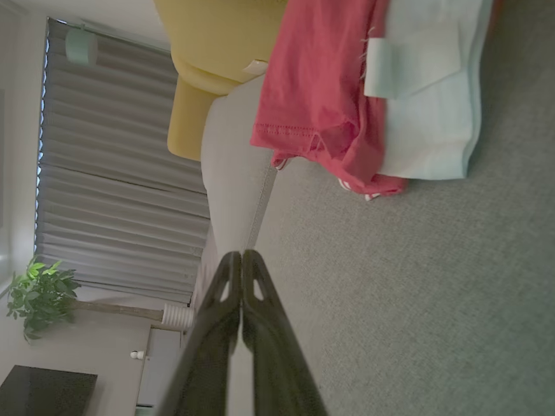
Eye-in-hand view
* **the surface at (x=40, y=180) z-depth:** 3.34 m.
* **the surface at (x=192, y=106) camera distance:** 2.72 m.
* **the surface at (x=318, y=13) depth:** 0.20 m.
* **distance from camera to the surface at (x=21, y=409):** 2.00 m.
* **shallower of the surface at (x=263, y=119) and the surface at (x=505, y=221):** The surface at (x=505, y=221).
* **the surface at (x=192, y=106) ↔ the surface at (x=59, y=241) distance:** 2.51 m.
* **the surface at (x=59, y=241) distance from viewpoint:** 3.58 m.
